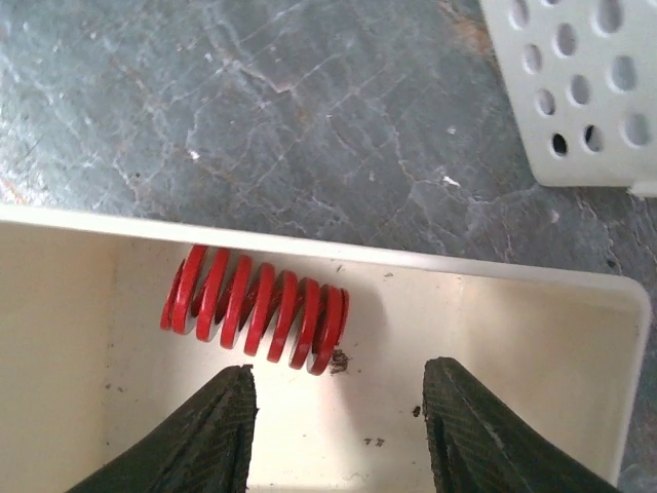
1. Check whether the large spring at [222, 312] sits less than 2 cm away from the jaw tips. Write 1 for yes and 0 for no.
0
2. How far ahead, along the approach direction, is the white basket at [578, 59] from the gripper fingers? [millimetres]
53 mm along the approach axis.
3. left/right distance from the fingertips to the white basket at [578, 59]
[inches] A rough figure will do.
Roughly 3 in right.
